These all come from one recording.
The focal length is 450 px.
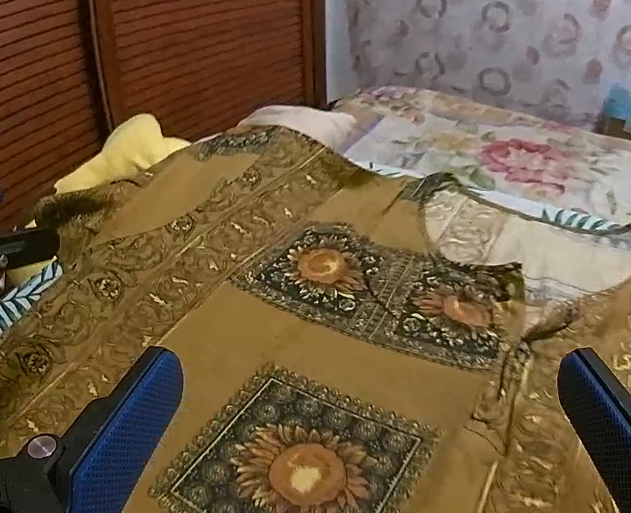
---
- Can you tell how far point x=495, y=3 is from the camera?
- 153 centimeters
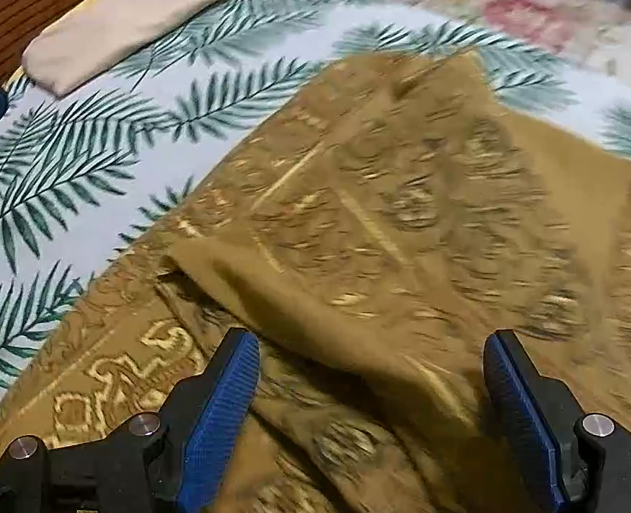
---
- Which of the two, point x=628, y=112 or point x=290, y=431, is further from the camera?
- point x=628, y=112
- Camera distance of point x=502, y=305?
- 13 centimeters
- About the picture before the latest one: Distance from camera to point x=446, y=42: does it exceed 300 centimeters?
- no
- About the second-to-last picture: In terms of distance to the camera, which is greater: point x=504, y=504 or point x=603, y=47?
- point x=603, y=47
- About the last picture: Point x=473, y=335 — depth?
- 12 centimeters
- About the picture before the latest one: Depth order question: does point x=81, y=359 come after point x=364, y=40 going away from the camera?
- no
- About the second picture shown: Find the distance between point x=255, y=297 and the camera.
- 13 centimeters
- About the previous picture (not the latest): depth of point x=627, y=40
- 132 centimeters
